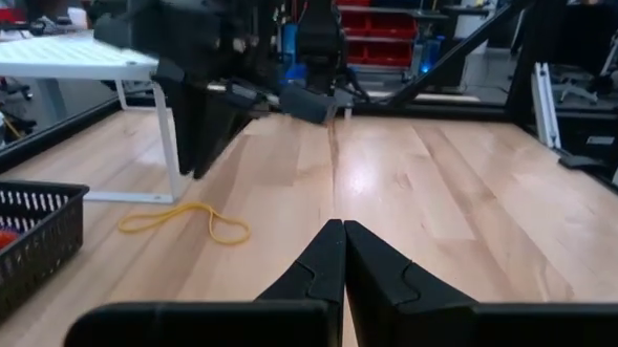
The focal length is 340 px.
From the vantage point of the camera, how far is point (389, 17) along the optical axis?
10.982 ft

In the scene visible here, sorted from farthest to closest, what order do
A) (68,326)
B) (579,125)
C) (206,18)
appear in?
(579,125) → (68,326) → (206,18)

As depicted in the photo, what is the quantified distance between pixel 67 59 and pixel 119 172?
0.466 feet

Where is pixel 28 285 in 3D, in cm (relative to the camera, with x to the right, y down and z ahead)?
(-19.2, 7.7, 23.2)

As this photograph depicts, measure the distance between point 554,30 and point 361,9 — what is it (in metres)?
3.161

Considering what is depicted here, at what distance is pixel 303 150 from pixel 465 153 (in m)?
0.235

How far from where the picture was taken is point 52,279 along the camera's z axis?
0.837ft

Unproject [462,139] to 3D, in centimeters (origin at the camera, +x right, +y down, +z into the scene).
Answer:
(24.4, -5.3, 53.8)

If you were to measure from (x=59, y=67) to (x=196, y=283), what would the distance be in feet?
0.723

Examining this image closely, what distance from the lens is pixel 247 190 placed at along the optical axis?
1.246 feet

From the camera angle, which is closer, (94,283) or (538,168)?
(94,283)

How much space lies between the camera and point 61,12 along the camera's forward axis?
2.147 metres

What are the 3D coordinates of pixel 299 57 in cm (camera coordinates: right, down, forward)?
(-1.6, -19.8, 58.2)

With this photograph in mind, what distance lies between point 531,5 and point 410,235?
48.1cm

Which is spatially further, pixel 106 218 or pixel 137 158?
pixel 137 158

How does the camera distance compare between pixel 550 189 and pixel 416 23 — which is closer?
pixel 550 189

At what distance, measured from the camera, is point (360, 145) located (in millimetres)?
504

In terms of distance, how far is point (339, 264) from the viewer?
0.243ft

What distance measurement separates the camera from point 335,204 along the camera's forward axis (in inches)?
14.05

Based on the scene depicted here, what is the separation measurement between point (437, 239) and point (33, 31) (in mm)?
2443

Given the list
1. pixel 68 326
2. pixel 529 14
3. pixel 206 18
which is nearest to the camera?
pixel 206 18

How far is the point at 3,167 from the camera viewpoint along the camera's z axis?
0.403m

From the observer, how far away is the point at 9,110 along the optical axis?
2.607 m
